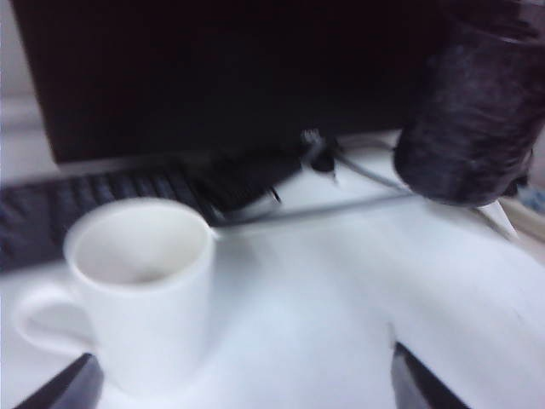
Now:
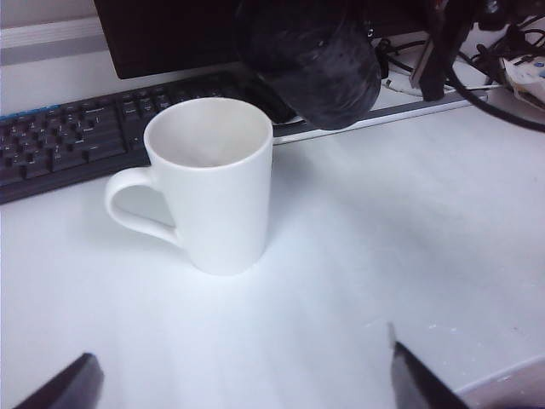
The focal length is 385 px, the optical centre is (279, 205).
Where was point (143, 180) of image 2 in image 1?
[63, 296]
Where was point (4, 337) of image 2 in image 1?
out of view
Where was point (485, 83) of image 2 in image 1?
hidden
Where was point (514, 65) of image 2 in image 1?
hidden
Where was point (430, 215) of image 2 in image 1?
[376, 321]
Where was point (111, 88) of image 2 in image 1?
[48, 171]
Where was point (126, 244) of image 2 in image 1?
[40, 358]
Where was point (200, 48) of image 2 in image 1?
[147, 143]
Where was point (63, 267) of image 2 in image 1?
out of view
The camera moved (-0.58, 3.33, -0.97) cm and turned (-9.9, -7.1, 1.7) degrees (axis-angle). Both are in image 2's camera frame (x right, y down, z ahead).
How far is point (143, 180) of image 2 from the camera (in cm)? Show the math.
Match in image 1: (63, 296)
Lens distortion: small
Corrected for the turn = (63, 296) rotated by (9.9, 7.1, -1.7) degrees = (128, 230)
Parallax in y = 230 - 180 = 50 px
Pixels from centre = 230 - 205 = 25 px
Depth = (focal length × move down - pixels from centre × move ahead) / parallax = (385 × 3.33 - 25 × (-0.97)) / 50 = (1282.05 - (-24.25)) / 50 = 1306.3 / 50 = 26.1 cm
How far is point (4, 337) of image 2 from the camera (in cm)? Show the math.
Match in image 1: out of view, so can't triangulate
Estimated depth ≈ 28.7 cm
